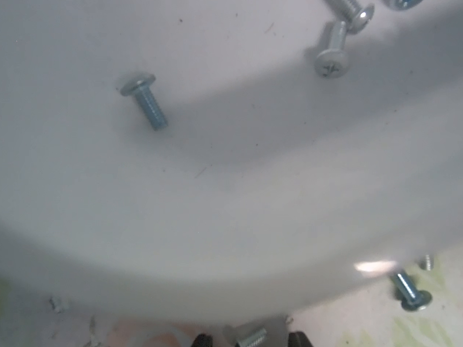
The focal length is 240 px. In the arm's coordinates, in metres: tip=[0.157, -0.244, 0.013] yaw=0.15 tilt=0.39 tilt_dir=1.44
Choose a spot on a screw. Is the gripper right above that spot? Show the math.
Screw: at (357, 15)
Going straight down, the gripper lands at: (250, 328)
Offset right in the picture ≈ 0.039 m
Offset up in the picture ≈ 0.111 m
Picture right, in the arm's axes = (cos(yaw), sin(yaw)) = (cos(0.15), sin(0.15)) = (0.989, 0.149)
Picture up, in the arm's axes = (-sin(yaw), cos(yaw)) = (-0.149, 0.989)
Move = offset right * picture right + offset up * picture up = 0.039 * (0.989, 0.149) + 0.111 * (-0.149, 0.989) = (0.022, 0.116) m
New position = tip + move = (0.157, -0.244) + (0.022, 0.116) = (0.179, -0.128) m
Distance to move = sqrt(0.022^2 + 0.116^2) = 0.118 m
Lined up (within 0.02 m)? 0.118 >= 0.02, so no
